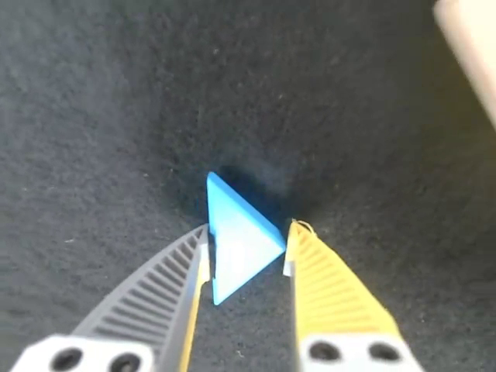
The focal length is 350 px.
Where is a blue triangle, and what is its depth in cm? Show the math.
Pixel: (235, 241)
Edges: (213, 238), (280, 233)
Span in pixels = sqrt((280 - 213)^2 + (238 - 233)^2) = 67 px
Physical span: about 2.2 cm
Depth = focal length * physical span / span in pixels = 350 * 2.2 / 67 = 11.5 cm
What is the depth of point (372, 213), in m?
0.116
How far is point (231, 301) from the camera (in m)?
0.133
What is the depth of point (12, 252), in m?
0.124
